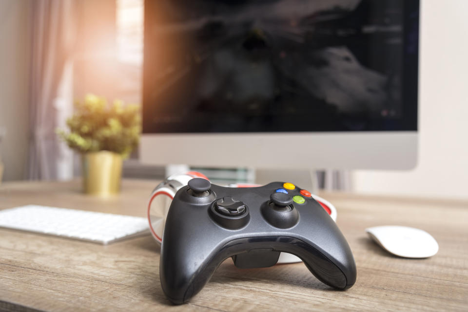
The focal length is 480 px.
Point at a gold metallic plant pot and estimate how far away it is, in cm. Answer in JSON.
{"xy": [102, 173], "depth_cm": 94.6}
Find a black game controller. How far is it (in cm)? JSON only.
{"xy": [248, 235], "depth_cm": 38.3}
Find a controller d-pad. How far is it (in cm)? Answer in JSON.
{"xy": [230, 206], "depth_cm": 39.4}
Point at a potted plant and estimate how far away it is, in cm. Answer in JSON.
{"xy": [102, 141], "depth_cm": 95.9}
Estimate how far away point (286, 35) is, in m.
0.83
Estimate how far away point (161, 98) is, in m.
0.93
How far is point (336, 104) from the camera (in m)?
0.80
